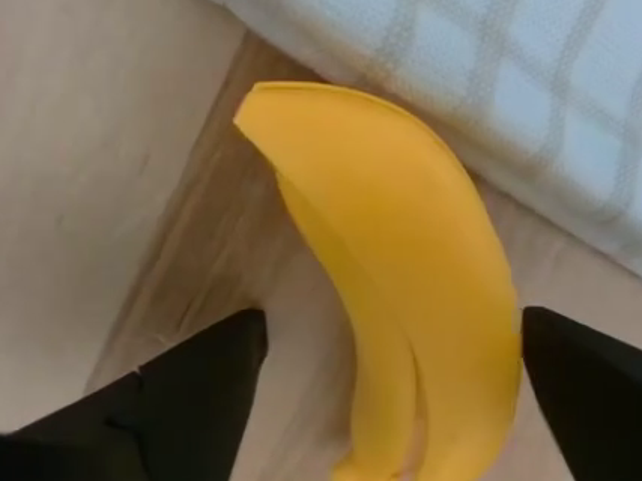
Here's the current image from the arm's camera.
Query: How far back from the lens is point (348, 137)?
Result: around 2.9 in
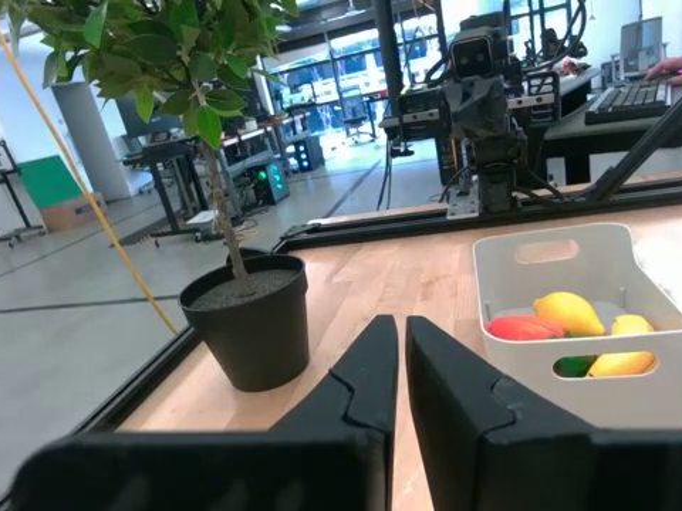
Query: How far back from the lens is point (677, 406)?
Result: around 10.9 in
